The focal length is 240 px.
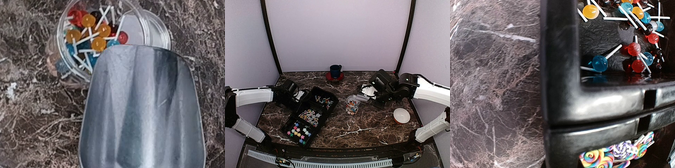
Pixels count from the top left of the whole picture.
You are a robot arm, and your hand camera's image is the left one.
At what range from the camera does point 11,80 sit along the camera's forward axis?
0.817 feet

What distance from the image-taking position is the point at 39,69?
263 millimetres

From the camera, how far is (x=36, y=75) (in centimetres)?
26.1

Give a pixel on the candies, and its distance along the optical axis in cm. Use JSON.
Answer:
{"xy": [90, 32], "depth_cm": 23.6}

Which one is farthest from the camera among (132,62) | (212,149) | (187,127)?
(212,149)

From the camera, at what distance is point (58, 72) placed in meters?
0.264

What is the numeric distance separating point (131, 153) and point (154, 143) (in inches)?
0.57

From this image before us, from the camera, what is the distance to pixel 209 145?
357 millimetres

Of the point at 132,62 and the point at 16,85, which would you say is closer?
the point at 132,62

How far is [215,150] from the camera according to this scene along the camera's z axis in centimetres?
36.2

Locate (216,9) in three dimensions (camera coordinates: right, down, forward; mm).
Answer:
(183, -139, 384)

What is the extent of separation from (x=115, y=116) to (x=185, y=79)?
5.2 cm

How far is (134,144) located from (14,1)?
0.737 ft

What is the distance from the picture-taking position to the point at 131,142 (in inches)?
5.03

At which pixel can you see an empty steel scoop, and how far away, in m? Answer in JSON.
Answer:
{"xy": [140, 125], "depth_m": 0.134}

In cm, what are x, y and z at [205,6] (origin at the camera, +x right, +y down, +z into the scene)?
(15.9, -13.8, 37.5)

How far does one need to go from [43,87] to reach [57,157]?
0.083 meters

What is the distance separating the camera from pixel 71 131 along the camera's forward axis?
0.272 metres

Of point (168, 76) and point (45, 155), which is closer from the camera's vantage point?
point (168, 76)

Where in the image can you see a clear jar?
(159, 23)
